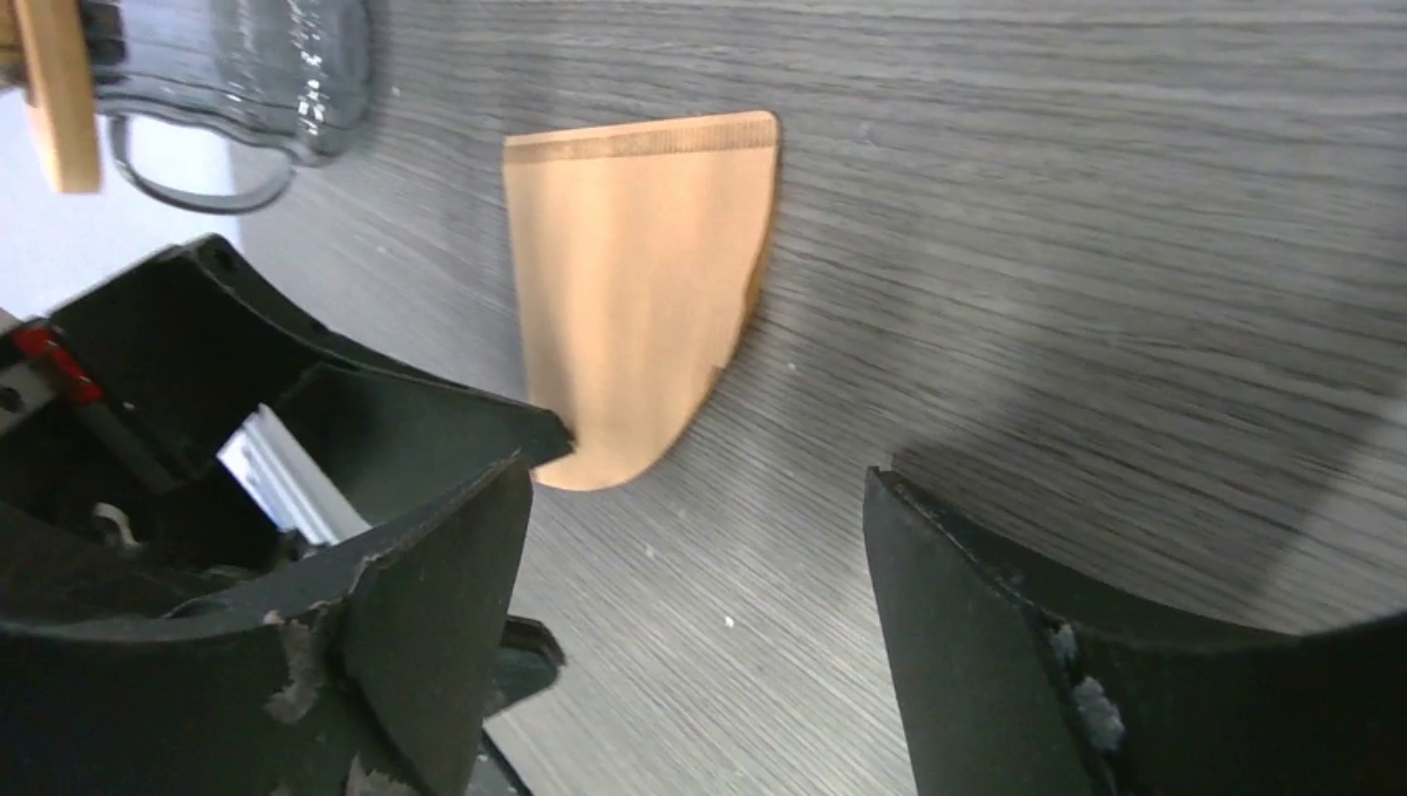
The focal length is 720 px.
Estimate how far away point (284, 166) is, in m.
0.33
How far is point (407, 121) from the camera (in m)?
0.28
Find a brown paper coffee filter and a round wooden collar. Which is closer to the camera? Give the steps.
Brown paper coffee filter: pixel (642, 199), depth ≈ 18.8 cm
Round wooden collar: pixel (45, 78), depth ≈ 21.2 cm
Depths: 18.8 < 21.2
Closer to the camera: brown paper coffee filter
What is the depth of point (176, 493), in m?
0.19
